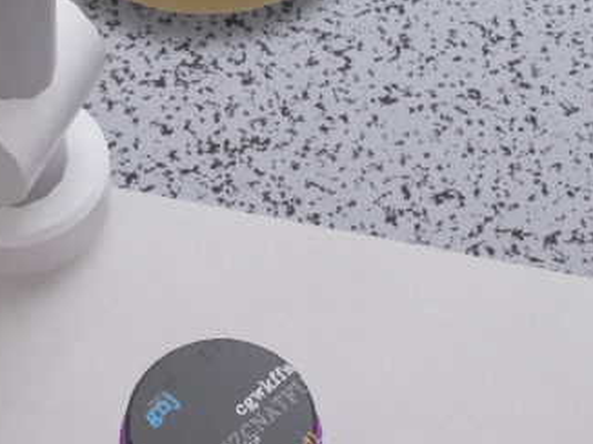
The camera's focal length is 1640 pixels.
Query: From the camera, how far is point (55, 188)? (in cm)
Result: 80.9
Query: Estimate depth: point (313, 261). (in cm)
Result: 83.2
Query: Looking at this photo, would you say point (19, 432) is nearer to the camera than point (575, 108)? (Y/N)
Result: Y
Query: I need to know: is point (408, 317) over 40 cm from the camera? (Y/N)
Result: Y
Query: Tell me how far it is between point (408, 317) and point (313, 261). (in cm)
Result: 5.7
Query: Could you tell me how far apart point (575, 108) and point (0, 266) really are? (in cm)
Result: 31.9
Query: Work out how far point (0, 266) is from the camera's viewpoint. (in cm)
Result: 80.9
